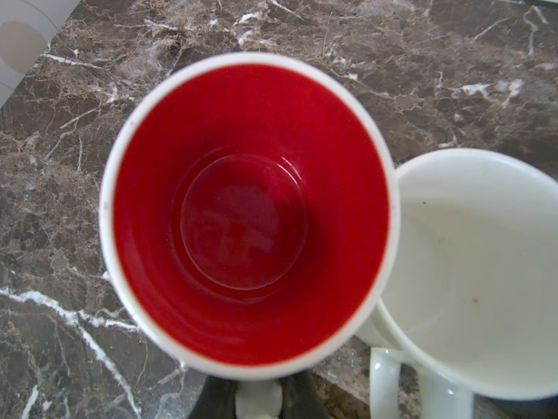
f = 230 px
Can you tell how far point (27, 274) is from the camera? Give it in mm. About 188 millimeters.
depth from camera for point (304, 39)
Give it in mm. Roughly 231 millimeters from the viewpoint.
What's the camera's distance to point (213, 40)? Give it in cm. That's 23.9 centimeters.
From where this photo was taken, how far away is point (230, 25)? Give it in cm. Approximately 24.3 centimeters.
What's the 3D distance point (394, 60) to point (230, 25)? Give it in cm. About 16.7 centimeters apart.
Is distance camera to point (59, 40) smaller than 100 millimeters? Nope.
